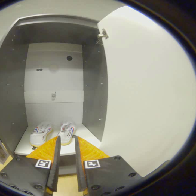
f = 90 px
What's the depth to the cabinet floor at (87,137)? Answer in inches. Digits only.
14.8
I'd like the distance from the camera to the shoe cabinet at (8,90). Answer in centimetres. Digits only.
18.3
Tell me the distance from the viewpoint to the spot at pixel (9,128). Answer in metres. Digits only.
0.160
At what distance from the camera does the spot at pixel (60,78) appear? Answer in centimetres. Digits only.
46.7
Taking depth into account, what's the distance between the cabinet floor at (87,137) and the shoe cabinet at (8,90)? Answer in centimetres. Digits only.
40.2
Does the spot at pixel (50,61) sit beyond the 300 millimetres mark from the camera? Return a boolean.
true
